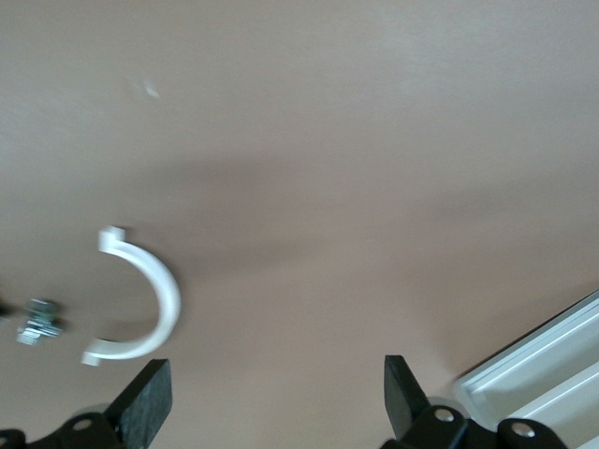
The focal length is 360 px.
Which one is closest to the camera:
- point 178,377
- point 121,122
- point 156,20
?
point 156,20

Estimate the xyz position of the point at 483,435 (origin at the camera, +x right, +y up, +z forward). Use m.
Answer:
(0.051, -0.058, 0.101)

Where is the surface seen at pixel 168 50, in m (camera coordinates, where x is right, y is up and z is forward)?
(-0.142, 0.187, 0.379)

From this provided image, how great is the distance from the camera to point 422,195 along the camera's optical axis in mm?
436

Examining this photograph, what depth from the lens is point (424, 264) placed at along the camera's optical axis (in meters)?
0.47

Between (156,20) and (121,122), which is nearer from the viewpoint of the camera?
(156,20)

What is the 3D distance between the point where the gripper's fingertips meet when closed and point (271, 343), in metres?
0.35

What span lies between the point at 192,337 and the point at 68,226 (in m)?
0.21

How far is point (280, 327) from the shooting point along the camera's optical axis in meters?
0.49

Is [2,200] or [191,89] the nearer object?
[191,89]

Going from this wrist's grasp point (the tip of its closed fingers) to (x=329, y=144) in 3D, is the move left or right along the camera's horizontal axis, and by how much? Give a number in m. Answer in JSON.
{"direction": "right", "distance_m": 0.042}

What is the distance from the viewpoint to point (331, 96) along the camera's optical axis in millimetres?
398

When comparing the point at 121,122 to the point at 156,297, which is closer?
the point at 121,122

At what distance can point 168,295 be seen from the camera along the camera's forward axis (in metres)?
0.45

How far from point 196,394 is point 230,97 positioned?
0.41 m

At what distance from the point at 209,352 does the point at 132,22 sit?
0.41 m

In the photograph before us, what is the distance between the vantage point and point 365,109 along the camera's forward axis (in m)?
0.40

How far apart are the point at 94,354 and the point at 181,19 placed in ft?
1.40

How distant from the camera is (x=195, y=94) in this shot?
39.3 cm

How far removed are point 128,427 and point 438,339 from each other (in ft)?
1.53

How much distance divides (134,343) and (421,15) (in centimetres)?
52.9

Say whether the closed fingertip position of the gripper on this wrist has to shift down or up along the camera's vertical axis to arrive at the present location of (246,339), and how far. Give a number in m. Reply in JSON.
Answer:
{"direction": "down", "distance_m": 0.088}

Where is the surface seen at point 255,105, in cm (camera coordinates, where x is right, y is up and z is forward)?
(-5.2, 13.6, 39.9)

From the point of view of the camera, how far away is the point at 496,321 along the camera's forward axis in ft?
1.63

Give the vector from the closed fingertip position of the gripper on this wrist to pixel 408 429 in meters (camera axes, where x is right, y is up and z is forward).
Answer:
(0.041, 0.004, -0.061)

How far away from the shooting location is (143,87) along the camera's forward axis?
1.279 ft

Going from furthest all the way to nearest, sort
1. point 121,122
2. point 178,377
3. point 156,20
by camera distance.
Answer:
point 178,377 → point 121,122 → point 156,20
